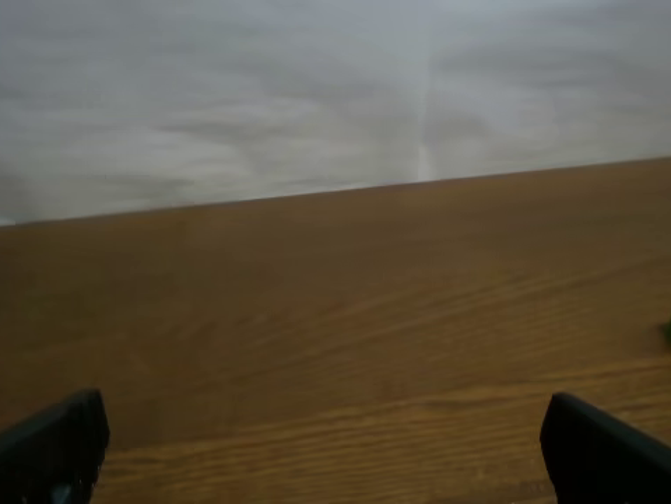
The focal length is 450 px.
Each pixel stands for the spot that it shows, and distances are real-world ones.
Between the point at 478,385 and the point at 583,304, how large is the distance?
0.506 feet

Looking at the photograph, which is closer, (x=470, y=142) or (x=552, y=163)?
(x=470, y=142)

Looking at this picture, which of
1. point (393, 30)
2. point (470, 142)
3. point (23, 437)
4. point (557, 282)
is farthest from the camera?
point (470, 142)

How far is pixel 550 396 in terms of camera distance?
322mm

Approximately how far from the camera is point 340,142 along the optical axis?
2.069 ft

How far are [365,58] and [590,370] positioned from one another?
0.440 m

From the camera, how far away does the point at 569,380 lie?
13.22 inches

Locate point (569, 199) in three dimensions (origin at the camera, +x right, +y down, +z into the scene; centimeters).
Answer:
(31.4, -7.0, 61.8)

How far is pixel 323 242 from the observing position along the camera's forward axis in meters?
0.526

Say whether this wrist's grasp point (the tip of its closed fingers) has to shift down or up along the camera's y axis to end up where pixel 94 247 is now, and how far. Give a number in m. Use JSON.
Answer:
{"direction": "up", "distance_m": 0.042}

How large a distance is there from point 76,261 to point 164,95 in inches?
8.89

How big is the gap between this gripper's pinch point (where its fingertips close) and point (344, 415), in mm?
226

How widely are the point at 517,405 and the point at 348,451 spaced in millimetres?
123

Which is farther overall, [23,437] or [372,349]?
[372,349]

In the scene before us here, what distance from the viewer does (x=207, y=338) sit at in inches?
14.98

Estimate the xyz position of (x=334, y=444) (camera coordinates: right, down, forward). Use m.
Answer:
(-0.001, 0.123, 0.289)

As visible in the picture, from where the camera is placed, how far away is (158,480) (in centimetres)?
26.6

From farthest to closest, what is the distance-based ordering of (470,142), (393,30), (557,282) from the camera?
1. (470,142)
2. (393,30)
3. (557,282)

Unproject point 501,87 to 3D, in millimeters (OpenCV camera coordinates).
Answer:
(230, -229, 638)

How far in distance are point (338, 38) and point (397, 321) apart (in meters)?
0.370

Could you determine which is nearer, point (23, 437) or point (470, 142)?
point (23, 437)

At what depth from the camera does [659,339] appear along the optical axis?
0.372 meters

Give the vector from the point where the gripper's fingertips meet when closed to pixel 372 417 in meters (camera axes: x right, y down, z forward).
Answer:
(0.028, 0.076, 0.210)

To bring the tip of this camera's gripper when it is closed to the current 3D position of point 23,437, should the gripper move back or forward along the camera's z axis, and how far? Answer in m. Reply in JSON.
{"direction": "back", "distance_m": 0.023}

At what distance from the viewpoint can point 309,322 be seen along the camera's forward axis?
0.397 meters

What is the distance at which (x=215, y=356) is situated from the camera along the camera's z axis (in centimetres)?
36.1

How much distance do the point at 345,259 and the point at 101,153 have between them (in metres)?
0.349
